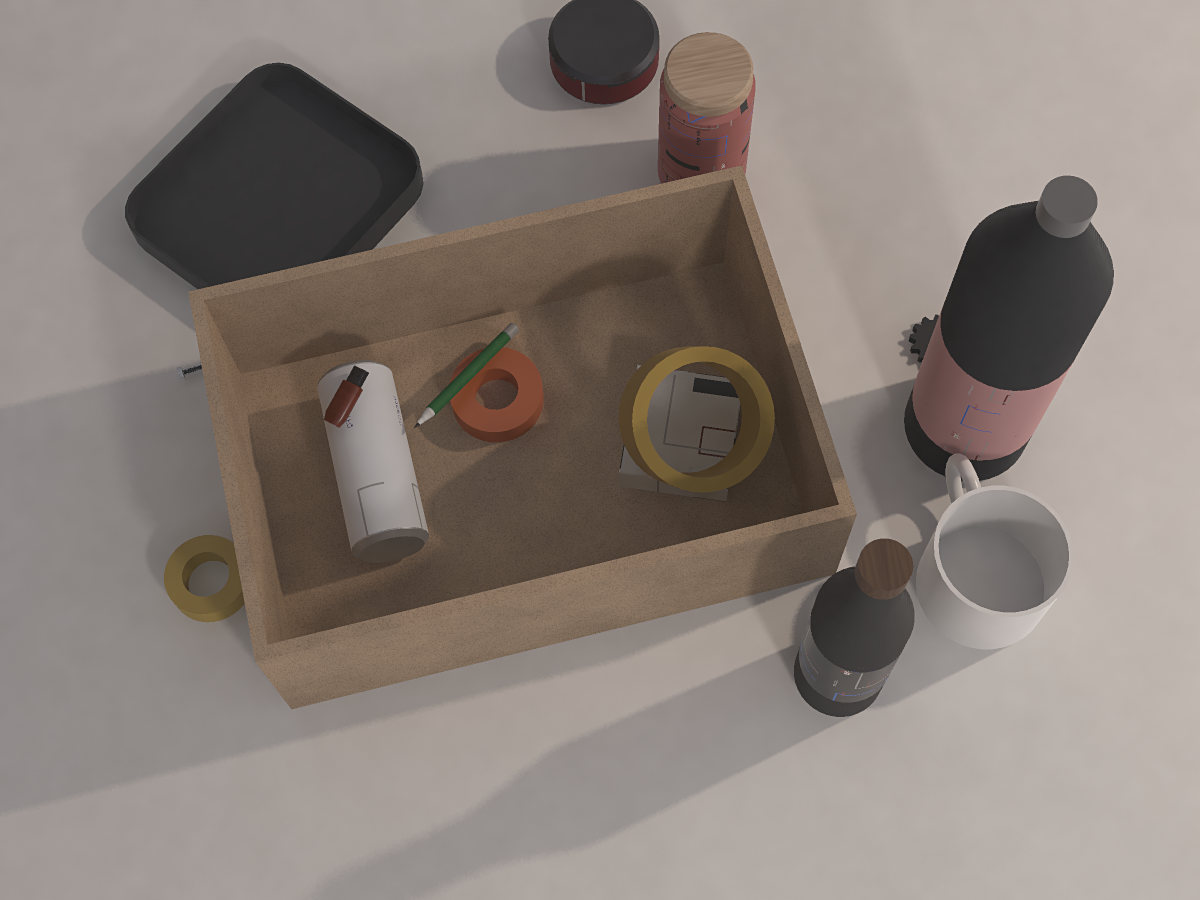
Operator: What's the distance to the jar at 705,107 from the camera position (cm)?
Robot: 116.8
Operator: What's the distance to the can at 374,468 from the camera position (cm)?
Robot: 115.6
Operator: What's the distance to the box at 687,430 from the camera position (cm)?
Robot: 119.1
Operator: What's the distance to the point at 435,467 from the camera position (cm)?
Robot: 121.3
Operator: What's the distance to the point at 272,601 from the camera position (cm)?
Robot: 111.7
Operator: What's the distance to the point at 312,510 from the camera position (cm)?
Robot: 120.2
Operator: What's the range from the camera to the point at 1189,632 (cm)?
Robot: 116.2
Operator: Using depth, how far is the jar at 705,107 from the box at 687,430 (cm)?
Robot: 22.1
